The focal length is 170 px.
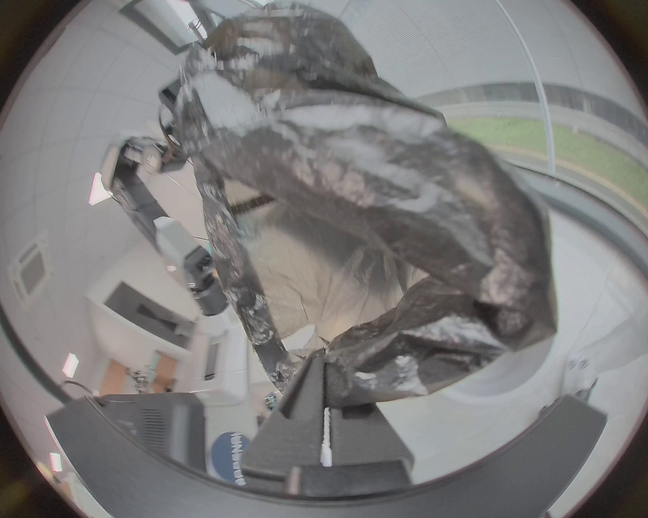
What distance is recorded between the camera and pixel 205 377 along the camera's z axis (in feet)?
0.819

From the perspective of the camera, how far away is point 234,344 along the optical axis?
0.317 meters

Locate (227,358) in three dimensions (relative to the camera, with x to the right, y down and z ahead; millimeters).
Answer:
(-185, 191, 287)

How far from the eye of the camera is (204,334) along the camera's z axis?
0.345m

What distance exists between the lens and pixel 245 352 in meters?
0.305

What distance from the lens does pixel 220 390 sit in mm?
227

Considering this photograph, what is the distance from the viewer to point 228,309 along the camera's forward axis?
0.378 metres

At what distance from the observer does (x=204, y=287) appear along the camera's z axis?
35.0 centimetres

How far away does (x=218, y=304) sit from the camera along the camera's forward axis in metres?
0.368

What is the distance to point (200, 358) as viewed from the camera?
0.948ft
